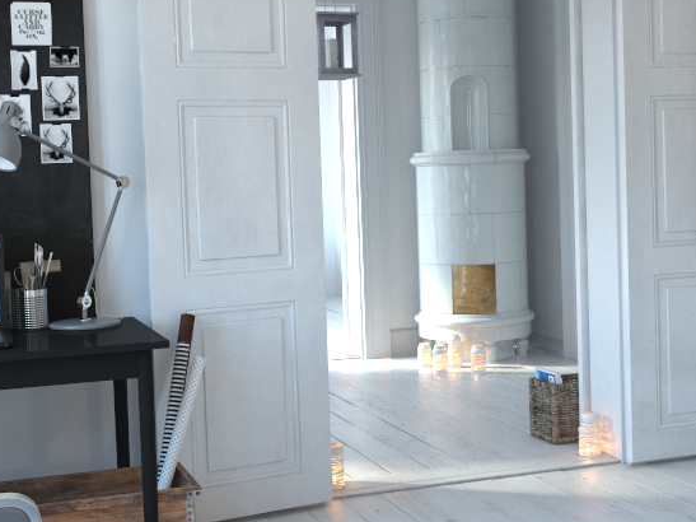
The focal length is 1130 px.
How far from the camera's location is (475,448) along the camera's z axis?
4985 millimetres

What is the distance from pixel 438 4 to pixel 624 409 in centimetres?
334

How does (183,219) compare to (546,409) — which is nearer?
(183,219)

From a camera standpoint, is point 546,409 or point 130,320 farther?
point 546,409

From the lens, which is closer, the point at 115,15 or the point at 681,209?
the point at 115,15

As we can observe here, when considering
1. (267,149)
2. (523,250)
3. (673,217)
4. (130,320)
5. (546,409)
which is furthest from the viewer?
(523,250)

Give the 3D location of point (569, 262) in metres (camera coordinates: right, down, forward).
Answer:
(1.40, 0.01, 7.21)

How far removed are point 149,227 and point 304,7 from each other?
0.98 meters

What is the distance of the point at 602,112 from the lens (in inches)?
183

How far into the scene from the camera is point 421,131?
7362mm

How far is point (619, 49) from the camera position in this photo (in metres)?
4.50

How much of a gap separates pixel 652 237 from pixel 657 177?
0.79 ft

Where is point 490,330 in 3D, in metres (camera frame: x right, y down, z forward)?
(0.89, 0.43, 7.12)

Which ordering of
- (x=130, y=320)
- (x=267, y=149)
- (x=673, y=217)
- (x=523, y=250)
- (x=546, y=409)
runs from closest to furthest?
(x=130, y=320) → (x=267, y=149) → (x=673, y=217) → (x=546, y=409) → (x=523, y=250)

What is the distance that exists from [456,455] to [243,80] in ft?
6.36

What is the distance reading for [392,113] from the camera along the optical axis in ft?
24.6

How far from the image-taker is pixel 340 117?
25.1 ft

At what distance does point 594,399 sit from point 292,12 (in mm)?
2109

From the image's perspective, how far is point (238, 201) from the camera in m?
3.93

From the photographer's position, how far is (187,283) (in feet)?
12.7

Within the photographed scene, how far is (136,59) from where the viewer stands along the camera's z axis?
12.8 feet

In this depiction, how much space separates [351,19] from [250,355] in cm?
226

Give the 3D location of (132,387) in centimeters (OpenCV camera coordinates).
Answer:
(-76, 45, 397)
